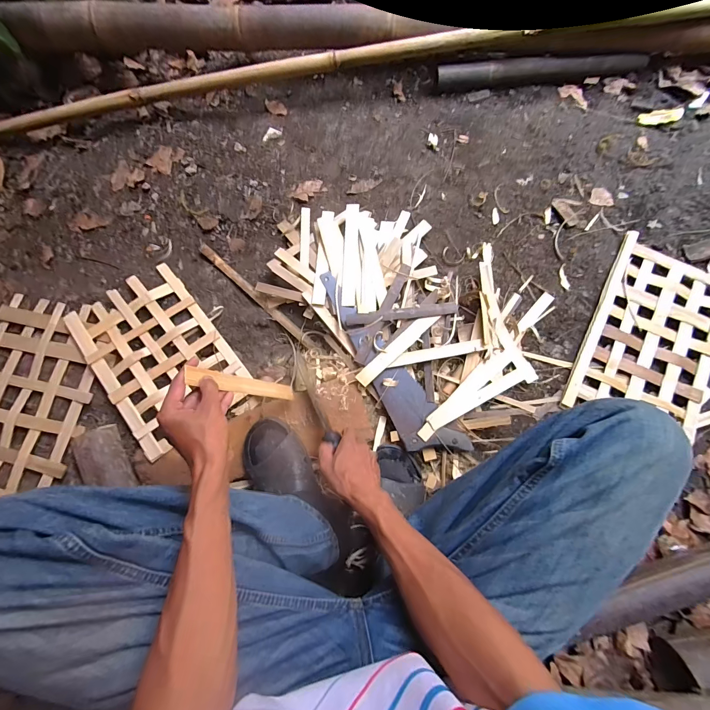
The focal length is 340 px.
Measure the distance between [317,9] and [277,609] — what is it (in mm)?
1075

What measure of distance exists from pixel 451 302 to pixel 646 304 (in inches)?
14.87

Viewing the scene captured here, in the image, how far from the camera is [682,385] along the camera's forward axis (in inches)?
25.36

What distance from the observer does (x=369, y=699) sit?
0.934 ft

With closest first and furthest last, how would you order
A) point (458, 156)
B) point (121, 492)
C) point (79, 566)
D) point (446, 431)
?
1. point (79, 566)
2. point (121, 492)
3. point (446, 431)
4. point (458, 156)

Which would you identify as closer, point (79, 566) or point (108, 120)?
point (79, 566)

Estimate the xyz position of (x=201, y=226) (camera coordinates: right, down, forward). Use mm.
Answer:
(-339, -282, 754)

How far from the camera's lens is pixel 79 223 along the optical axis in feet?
2.50

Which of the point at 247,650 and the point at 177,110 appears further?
the point at 177,110

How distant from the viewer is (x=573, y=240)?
2.366 ft

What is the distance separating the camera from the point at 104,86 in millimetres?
890

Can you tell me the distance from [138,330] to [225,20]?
696 millimetres

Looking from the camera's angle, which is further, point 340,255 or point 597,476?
point 340,255

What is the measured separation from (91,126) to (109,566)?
1004 millimetres

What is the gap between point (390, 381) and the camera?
2.094 feet

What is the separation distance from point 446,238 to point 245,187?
464 mm

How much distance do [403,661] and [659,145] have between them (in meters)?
1.07

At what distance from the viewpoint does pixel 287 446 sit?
1.957ft

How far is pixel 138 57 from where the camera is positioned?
877mm

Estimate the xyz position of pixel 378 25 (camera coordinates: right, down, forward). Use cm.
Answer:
(5.0, -72.1, 74.8)

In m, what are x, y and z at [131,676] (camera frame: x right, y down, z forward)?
(-0.202, 0.291, 0.310)

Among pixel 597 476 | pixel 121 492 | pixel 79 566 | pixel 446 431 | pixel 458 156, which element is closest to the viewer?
pixel 79 566

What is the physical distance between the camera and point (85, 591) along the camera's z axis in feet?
1.01
